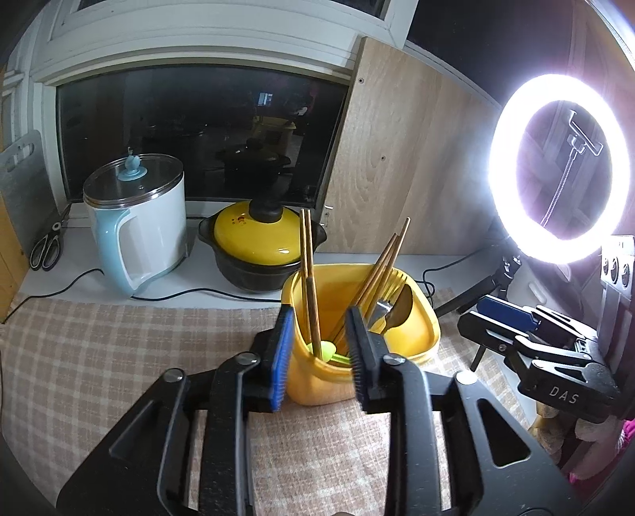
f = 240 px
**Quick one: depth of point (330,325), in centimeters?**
27.3

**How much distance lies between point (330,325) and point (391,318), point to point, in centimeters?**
7.1

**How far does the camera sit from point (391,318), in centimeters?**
26.0

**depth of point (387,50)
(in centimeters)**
28.5

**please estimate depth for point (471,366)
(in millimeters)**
331

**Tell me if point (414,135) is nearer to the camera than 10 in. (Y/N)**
N

